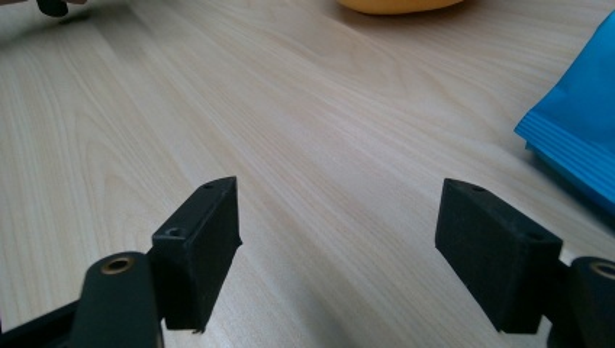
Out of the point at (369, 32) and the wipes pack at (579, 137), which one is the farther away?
the point at (369, 32)
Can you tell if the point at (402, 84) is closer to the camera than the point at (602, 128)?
no
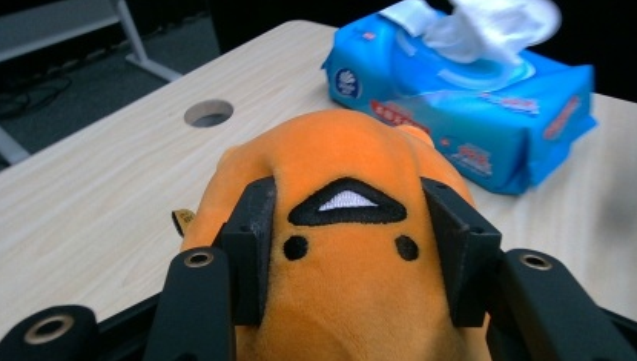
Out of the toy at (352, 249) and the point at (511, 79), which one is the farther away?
the point at (511, 79)
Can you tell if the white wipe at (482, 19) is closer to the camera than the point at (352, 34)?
yes
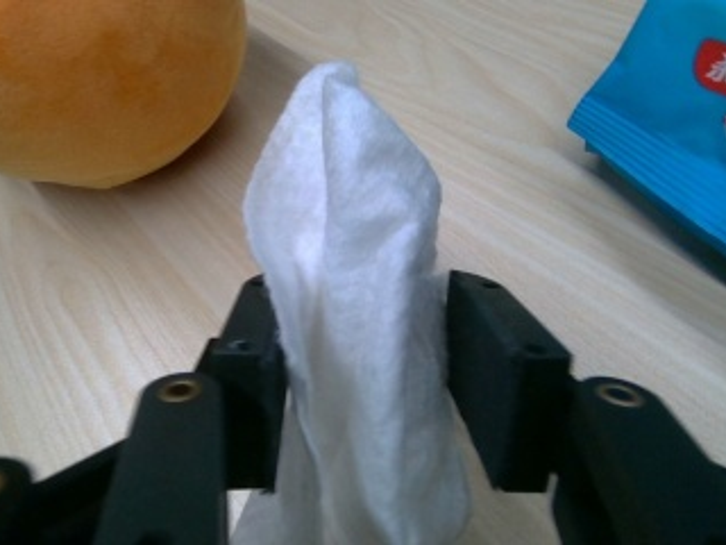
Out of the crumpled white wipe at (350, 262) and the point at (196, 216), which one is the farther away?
the point at (196, 216)
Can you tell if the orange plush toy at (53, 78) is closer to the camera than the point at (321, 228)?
no
